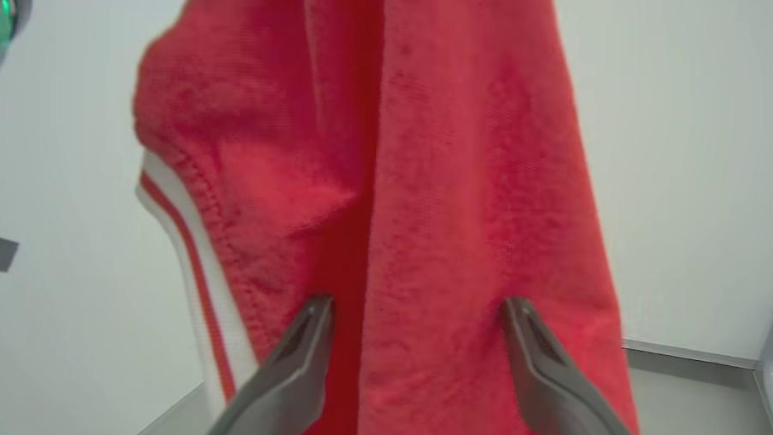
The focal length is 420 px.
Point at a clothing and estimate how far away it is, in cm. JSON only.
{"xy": [420, 180], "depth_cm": 9.8}
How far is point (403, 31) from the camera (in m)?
0.094
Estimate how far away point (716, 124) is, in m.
0.575
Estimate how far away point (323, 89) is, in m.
0.105
